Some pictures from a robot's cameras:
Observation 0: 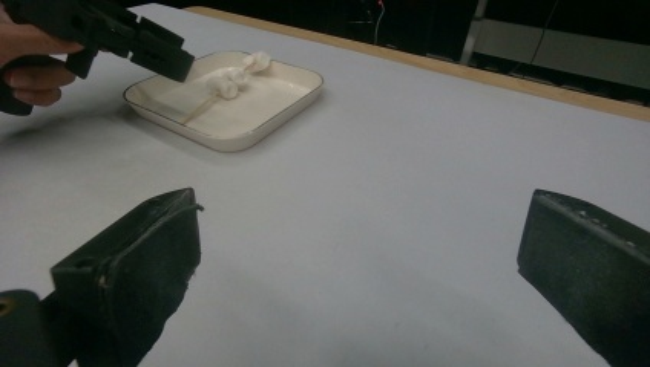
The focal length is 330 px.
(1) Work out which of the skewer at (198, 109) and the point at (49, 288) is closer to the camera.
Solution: The point at (49, 288) is nearer.
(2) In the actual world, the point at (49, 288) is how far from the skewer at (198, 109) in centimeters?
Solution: About 19.3 cm, straight-line.
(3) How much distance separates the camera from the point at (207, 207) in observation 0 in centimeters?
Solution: Depth: 22.3 cm.
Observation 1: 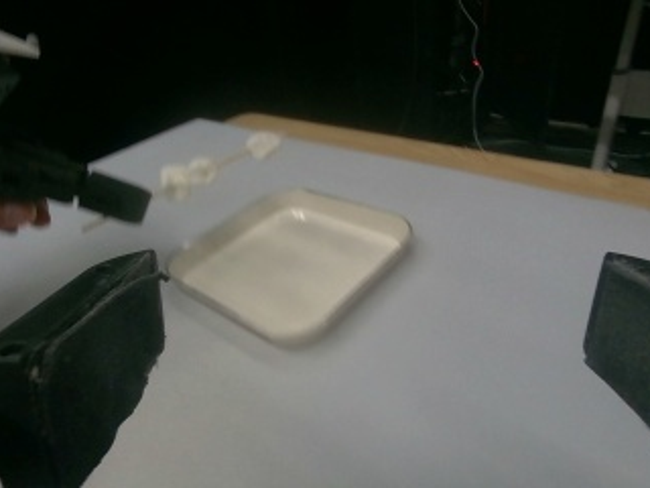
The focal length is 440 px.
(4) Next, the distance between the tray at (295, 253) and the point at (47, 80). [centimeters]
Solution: They're about 94.5 cm apart.
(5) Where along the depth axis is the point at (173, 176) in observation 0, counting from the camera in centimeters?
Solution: I'd say 24.5 cm.
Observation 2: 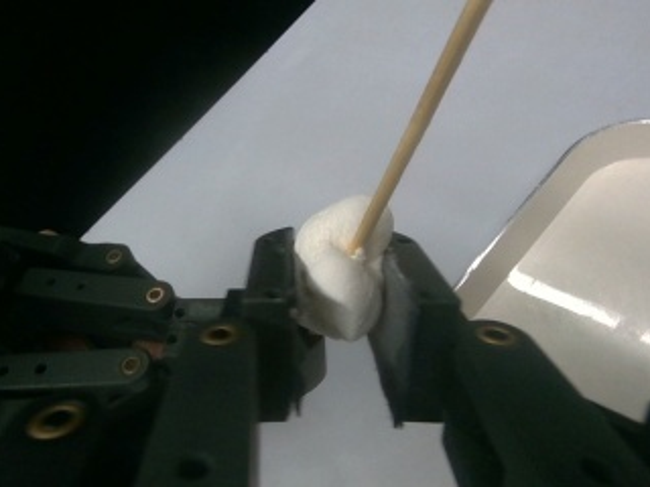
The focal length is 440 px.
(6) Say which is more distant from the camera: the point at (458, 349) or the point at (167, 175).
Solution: The farther one is the point at (167, 175).
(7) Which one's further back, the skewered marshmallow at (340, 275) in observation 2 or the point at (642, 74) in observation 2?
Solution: The point at (642, 74) in observation 2 is deeper.
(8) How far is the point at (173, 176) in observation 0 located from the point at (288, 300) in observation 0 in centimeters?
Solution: They're about 13.4 cm apart.
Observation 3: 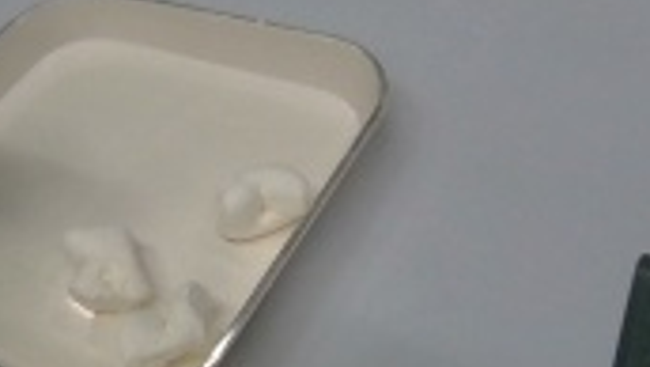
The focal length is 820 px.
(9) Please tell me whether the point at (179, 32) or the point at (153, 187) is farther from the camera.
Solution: The point at (179, 32) is deeper.
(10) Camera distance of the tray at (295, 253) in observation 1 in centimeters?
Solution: The tray at (295, 253) in observation 1 sits about 35.5 cm away.
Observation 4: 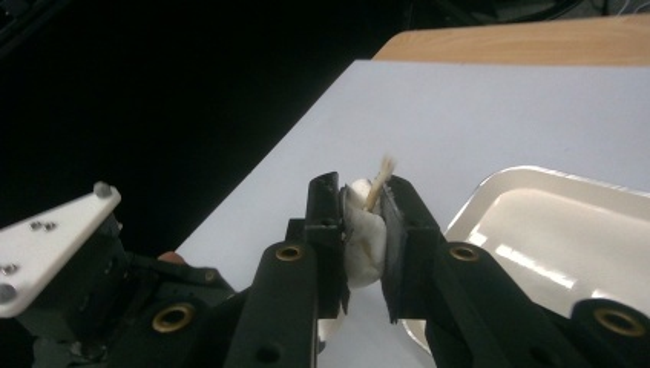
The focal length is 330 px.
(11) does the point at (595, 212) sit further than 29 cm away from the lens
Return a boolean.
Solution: false
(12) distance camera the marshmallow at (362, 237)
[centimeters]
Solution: Estimated at 9.2 cm.
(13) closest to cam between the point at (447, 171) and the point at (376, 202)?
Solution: Looks like the point at (376, 202).
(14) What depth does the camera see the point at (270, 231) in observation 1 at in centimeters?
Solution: About 38.9 cm from the camera.
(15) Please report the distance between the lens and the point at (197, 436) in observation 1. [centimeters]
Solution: Depth: 23.0 cm.
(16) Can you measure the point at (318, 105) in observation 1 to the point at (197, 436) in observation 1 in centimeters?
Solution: Straight line: 153.7 cm.
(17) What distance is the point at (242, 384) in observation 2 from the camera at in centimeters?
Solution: I'd estimate 6.0 cm.
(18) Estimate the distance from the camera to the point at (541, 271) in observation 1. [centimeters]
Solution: The point at (541, 271) in observation 1 sits about 30.1 cm away.
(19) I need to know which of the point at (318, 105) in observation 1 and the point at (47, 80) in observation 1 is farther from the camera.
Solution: Looks like the point at (318, 105) in observation 1.
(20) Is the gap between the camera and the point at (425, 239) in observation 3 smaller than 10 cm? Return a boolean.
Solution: false
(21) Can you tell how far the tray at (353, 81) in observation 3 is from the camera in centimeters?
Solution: I'd say 27.4 cm.
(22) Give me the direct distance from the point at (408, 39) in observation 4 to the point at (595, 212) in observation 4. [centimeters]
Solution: About 40.8 cm apart.
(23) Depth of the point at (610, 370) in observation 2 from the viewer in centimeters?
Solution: Roughly 17.3 cm.
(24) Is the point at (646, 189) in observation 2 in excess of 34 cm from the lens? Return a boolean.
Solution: false
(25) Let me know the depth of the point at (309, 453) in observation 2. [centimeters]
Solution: Depth: 20.4 cm.
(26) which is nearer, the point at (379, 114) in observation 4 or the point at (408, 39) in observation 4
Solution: The point at (379, 114) in observation 4 is closer.
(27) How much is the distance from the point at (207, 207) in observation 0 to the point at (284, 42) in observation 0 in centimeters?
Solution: roughly 33.4 cm
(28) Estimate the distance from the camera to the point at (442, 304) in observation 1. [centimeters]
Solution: 28.8 cm from the camera.
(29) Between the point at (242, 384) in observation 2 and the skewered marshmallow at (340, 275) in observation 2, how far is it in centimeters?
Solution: About 3.7 cm apart.
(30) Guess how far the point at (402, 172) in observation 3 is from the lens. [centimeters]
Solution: Its depth is about 25.9 cm.
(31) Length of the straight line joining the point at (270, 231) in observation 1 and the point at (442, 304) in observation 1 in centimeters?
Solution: 16.8 cm
